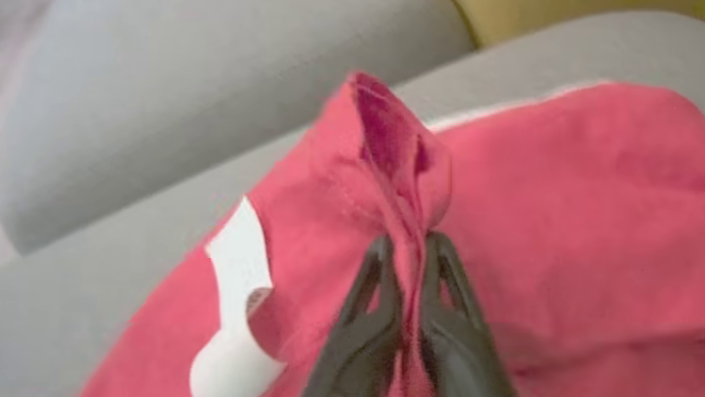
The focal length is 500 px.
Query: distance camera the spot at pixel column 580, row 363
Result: 164 mm
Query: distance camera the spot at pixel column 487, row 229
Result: 189 mm
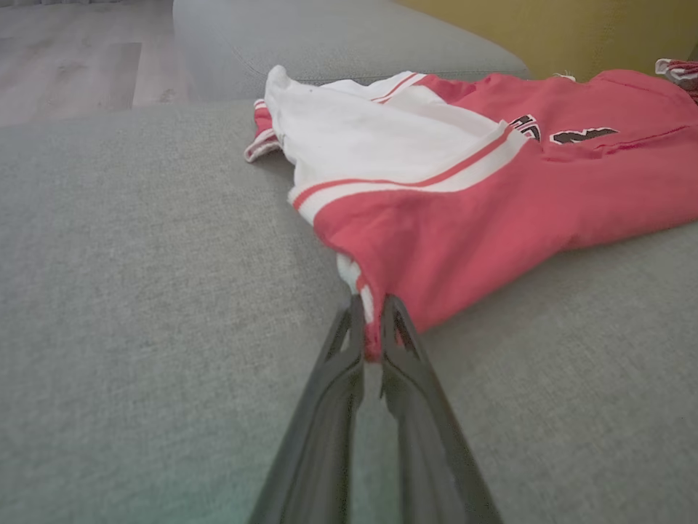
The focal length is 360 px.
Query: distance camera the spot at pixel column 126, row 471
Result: 95 mm
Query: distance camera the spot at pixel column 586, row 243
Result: 162 mm
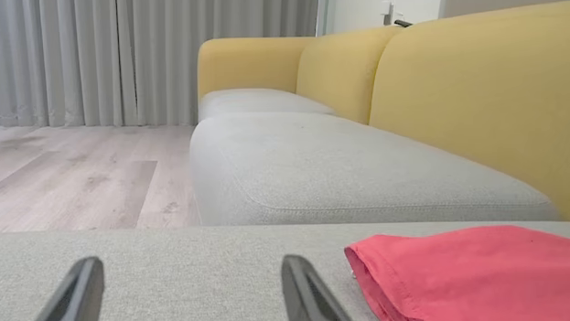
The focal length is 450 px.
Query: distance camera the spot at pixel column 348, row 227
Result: 523 mm
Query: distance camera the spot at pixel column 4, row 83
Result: 3392 mm
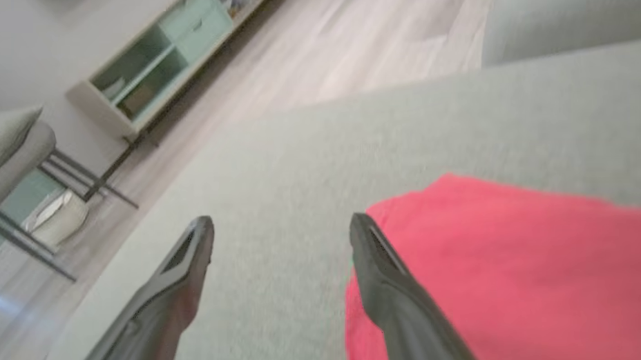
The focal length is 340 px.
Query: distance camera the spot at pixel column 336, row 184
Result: 291 mm
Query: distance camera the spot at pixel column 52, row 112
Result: 1748 mm
